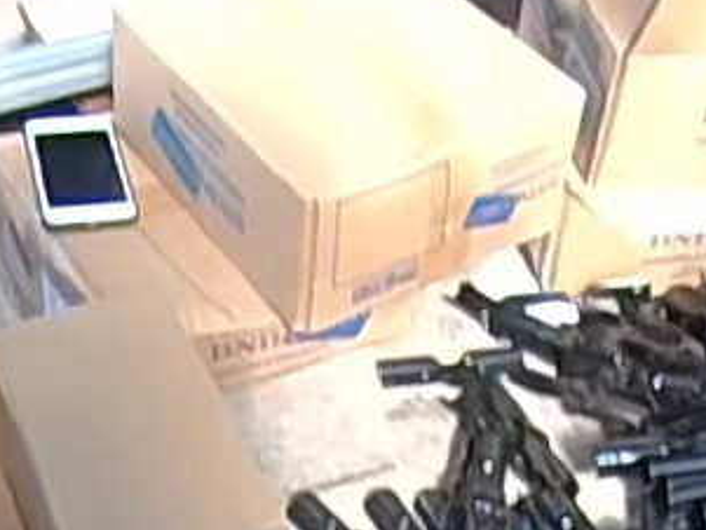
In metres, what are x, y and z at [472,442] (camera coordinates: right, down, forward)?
(0.096, 0.142, 1.118)

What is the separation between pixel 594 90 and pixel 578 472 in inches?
12.69

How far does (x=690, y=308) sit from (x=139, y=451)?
0.54 metres

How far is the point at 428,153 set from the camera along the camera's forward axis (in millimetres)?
1042

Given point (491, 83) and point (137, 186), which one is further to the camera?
point (137, 186)

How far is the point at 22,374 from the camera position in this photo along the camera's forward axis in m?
0.99

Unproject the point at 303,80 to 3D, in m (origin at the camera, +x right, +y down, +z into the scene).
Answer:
(-0.039, -0.146, 1.101)

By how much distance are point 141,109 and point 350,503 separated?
1.237 ft

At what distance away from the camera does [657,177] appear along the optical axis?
1192 millimetres

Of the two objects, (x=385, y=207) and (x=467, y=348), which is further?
(x=467, y=348)

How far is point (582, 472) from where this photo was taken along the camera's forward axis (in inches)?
43.40

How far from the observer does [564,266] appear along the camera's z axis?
1.26 meters

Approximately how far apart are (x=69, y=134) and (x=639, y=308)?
1.756 feet

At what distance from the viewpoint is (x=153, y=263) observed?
1.14 m

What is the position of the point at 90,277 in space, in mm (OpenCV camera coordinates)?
(-205, 10, 1084)

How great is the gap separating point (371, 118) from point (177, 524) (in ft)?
1.14

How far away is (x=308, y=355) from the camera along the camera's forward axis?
3.779 feet

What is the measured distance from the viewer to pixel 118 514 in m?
0.89

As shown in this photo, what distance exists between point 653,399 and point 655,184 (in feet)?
0.63

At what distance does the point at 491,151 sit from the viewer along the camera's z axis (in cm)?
108.6

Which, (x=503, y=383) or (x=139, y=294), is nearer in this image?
(x=139, y=294)
